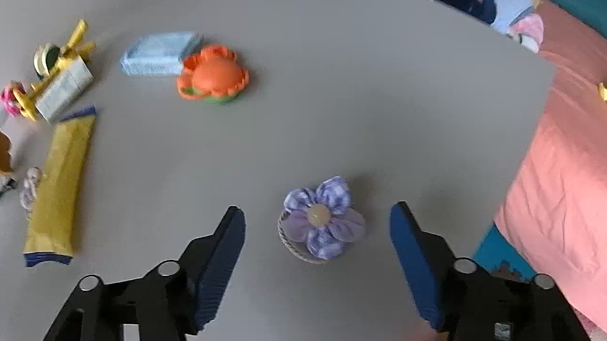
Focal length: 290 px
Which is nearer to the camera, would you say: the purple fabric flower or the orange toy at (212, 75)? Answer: The purple fabric flower is closest.
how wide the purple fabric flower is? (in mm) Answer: Approximately 35 mm.
